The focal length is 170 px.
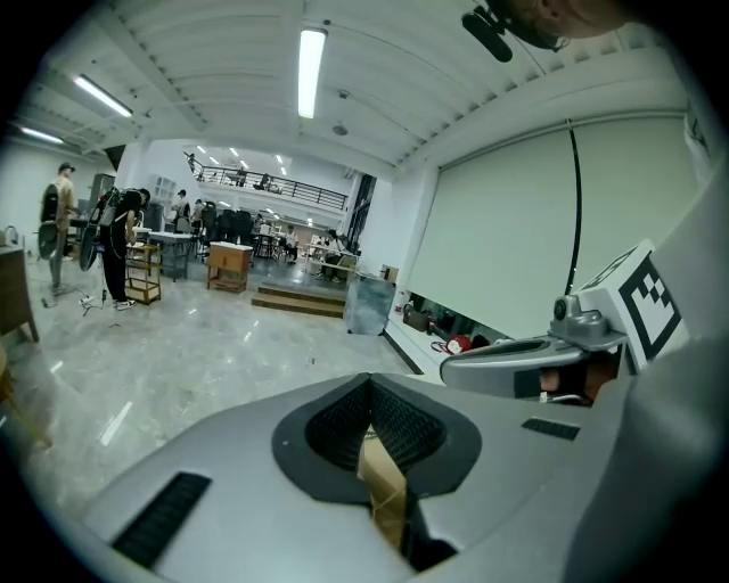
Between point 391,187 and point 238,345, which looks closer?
point 238,345

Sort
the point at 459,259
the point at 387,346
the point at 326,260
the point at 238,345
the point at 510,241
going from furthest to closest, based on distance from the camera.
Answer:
the point at 326,260
the point at 387,346
the point at 459,259
the point at 238,345
the point at 510,241

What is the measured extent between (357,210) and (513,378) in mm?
4952

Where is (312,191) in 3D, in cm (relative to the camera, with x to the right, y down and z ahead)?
(-144.4, -264.8, 417.5)

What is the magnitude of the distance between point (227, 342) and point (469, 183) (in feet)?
9.538

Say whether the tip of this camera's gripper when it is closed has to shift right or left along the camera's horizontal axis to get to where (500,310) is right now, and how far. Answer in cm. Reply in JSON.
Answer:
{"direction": "right", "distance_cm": 105.1}

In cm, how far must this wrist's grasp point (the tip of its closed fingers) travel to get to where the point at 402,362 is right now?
190.9

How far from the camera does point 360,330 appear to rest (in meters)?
2.241

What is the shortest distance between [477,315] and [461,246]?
0.717 m

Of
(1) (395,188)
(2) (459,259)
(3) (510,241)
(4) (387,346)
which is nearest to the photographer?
(3) (510,241)

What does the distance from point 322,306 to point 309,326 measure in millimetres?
591

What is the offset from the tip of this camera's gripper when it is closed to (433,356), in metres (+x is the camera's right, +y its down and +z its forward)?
(0.607, 0.564, 1.356)

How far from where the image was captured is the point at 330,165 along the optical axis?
401.7cm

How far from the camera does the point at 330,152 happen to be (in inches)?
96.22

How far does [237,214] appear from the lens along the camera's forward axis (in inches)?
103.56

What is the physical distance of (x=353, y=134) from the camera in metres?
2.071

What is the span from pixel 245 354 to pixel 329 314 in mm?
1443

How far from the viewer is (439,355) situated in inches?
56.21

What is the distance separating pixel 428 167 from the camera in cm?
196.5

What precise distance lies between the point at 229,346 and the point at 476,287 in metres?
2.260

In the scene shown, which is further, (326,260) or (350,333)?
(326,260)

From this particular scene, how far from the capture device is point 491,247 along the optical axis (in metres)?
1.292

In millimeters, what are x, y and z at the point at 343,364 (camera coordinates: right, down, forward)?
(-215, 706, 1534)

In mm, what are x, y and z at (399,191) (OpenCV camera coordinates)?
(550, -1644, 2633)

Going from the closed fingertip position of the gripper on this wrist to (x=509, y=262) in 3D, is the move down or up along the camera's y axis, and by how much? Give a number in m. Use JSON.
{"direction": "up", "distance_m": 0.271}

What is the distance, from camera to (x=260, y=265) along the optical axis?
3491 mm
